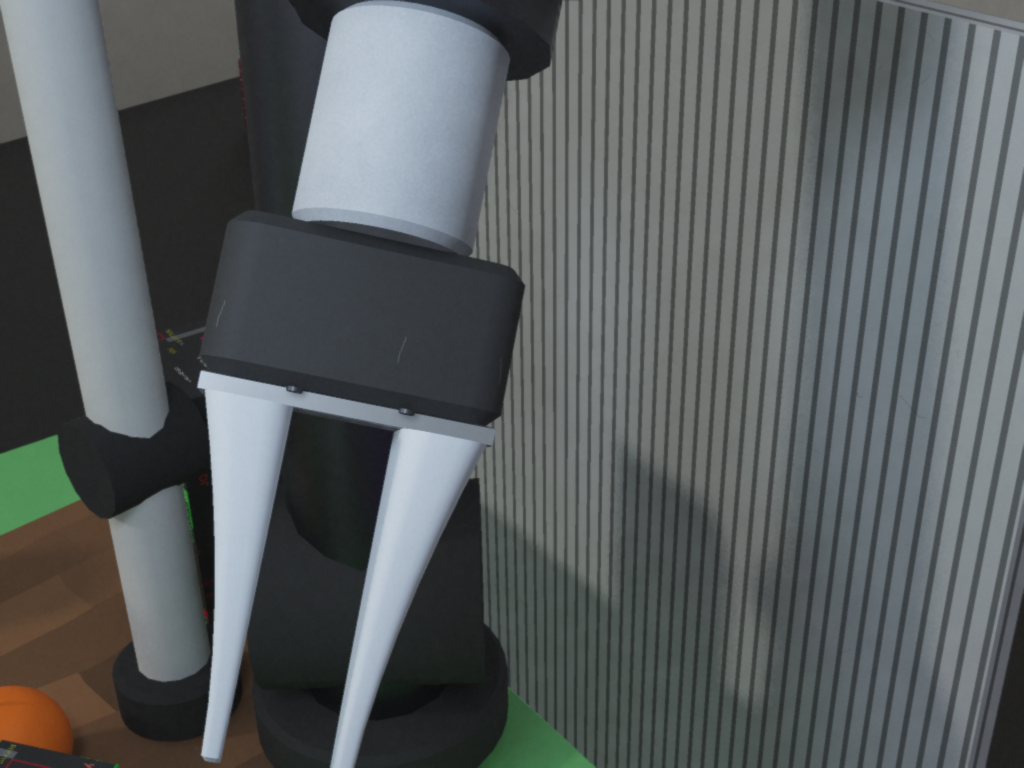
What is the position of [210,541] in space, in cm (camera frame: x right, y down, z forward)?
(-17.8, 9.3, 80.1)

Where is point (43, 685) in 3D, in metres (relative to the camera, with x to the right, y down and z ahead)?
(-0.276, 0.178, 0.799)

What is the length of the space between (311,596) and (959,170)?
385 millimetres

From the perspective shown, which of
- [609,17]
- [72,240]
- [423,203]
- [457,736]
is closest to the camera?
[423,203]

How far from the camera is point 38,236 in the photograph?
3562 millimetres

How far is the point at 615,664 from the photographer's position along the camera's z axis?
1092 mm

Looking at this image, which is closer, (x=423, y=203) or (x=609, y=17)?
(x=423, y=203)

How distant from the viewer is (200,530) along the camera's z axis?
0.79 metres

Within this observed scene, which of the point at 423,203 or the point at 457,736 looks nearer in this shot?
the point at 423,203

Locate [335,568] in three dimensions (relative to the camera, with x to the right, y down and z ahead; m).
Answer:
(-0.088, 0.092, 0.674)

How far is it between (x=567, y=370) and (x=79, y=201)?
0.47 meters

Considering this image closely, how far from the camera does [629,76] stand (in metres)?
0.85

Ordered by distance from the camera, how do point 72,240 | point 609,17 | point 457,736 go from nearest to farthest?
point 72,240 → point 457,736 → point 609,17

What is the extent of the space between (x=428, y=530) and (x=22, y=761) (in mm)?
339

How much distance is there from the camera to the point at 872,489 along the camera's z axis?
79.2 cm

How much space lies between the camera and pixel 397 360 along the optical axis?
0.40 metres

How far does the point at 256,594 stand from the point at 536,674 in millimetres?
578

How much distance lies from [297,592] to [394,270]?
1.011 feet

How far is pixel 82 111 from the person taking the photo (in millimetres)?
592

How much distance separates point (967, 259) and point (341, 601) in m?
0.36

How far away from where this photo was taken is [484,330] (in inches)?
16.12

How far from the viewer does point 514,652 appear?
4.037ft
